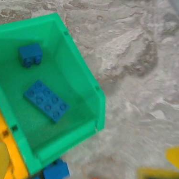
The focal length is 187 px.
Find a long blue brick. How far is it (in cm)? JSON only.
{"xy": [46, 101], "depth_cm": 27.6}
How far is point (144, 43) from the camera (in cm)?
42.1
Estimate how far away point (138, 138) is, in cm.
34.0
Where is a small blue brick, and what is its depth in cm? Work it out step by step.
Position in the image: (30, 54)
Edges: (20, 58), (42, 52)
Span in pixels = √((42 - 20)² + (58 - 52)²) = 23 px
True span ≈ 3.3 cm
Depth = focal length × true span / span in pixels = 187 × 3.3 / 23 = 26.8 cm
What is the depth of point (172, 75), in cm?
42.4
